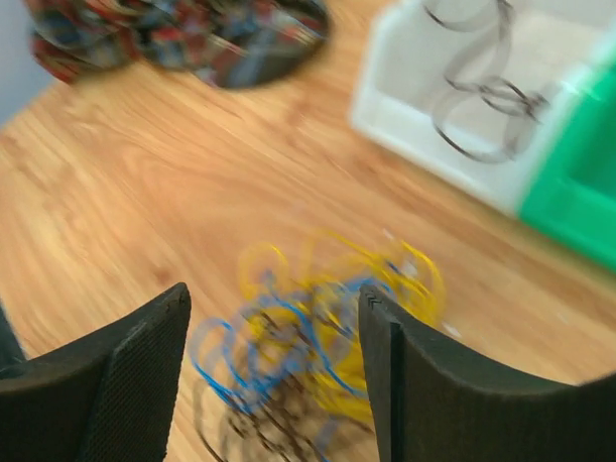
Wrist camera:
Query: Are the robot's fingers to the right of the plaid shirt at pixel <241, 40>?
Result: Yep.
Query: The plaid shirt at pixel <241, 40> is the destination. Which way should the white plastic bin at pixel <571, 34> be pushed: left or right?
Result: Left.
